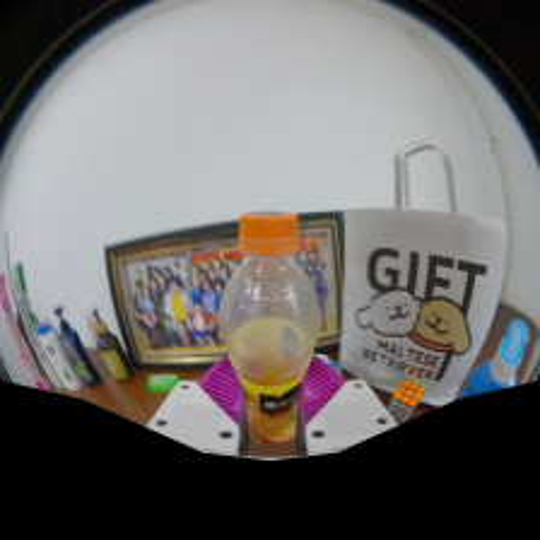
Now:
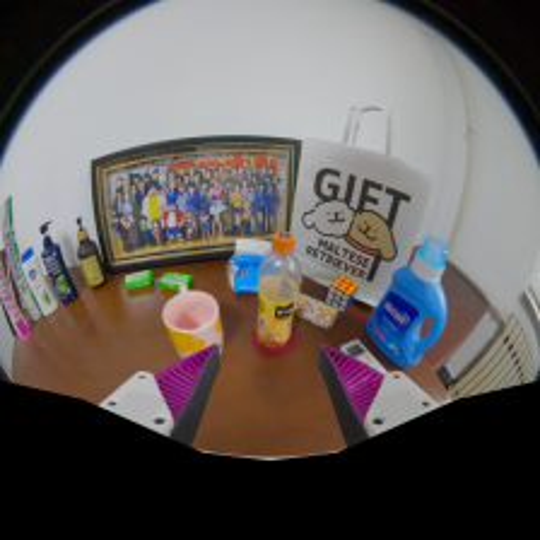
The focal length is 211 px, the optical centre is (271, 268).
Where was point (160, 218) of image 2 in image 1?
[185, 319]
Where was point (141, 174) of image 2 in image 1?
[160, 267]
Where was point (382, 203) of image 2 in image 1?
[454, 285]
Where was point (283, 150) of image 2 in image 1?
[323, 228]
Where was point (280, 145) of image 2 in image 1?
[319, 222]
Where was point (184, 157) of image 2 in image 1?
[206, 248]
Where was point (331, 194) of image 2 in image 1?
[390, 282]
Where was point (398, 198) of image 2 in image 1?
[473, 273]
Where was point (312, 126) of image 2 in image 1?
[351, 190]
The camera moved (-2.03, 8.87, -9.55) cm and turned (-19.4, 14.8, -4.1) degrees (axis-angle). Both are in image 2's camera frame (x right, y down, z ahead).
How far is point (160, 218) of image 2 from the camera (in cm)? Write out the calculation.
Match in image 1: (185, 319)
Lens distortion: too large to triangulate
Depth by eye ≈ 51.2 cm
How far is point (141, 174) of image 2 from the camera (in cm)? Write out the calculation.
Match in image 1: (160, 267)
Lens distortion: too large to triangulate
Depth by eye ≈ 44.5 cm
